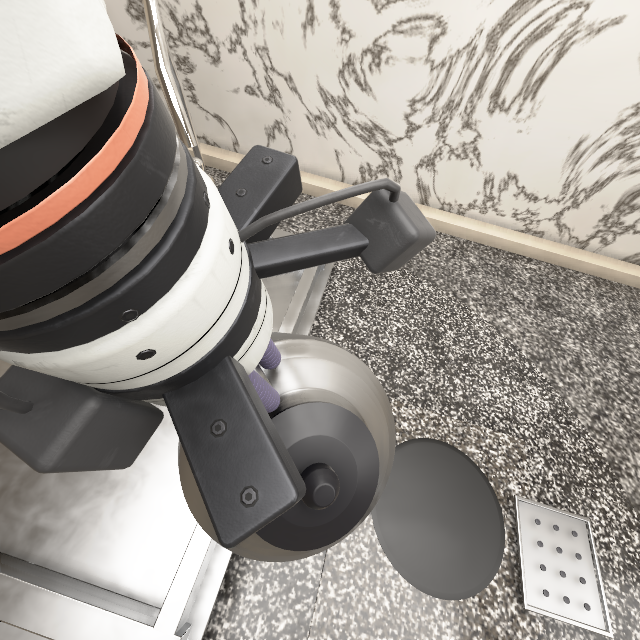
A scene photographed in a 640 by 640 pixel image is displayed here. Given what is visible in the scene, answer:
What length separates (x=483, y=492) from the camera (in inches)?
24.22

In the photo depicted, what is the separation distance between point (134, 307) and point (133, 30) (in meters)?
1.27

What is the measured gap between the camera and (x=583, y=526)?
597mm

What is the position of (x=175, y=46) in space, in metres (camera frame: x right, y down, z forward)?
(-0.416, -0.787, 0.894)

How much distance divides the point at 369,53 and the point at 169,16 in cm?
55.5

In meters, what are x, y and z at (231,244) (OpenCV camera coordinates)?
(-0.023, -0.020, 0.082)

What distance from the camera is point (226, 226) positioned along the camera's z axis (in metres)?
0.08

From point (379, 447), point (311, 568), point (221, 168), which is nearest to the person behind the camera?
point (379, 447)

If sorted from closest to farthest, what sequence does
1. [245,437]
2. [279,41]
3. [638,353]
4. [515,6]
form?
[245,437], [515,6], [279,41], [638,353]

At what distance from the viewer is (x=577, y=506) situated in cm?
63.1

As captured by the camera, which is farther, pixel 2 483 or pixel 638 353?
pixel 638 353

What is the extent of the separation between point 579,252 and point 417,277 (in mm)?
588

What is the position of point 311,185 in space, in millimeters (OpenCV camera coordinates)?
(-29, -459, 1061)

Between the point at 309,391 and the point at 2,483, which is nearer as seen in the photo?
the point at 309,391

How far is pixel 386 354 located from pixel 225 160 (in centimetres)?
85.9

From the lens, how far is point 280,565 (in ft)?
1.70

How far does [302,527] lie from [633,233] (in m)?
1.31

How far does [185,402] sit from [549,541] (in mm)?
774

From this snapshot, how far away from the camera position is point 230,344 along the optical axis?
94mm

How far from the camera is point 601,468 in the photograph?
0.68m

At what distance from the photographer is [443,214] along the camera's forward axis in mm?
1056

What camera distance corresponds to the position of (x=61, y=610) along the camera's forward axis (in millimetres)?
395

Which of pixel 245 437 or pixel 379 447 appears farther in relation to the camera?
pixel 379 447
